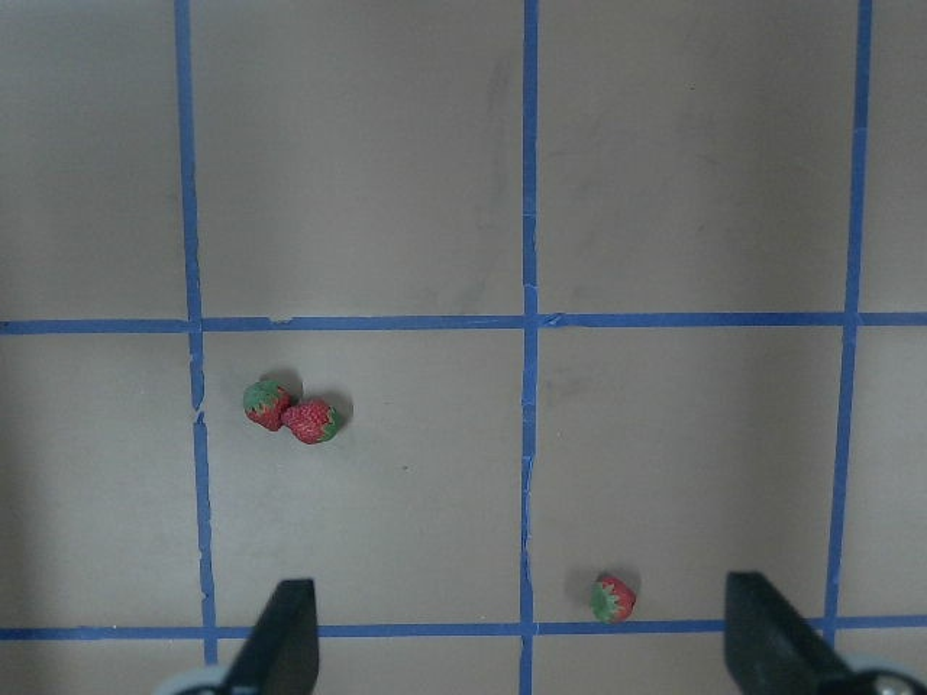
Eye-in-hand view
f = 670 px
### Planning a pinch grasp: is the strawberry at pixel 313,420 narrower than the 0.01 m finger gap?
No

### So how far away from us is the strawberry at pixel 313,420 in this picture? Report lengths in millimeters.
466

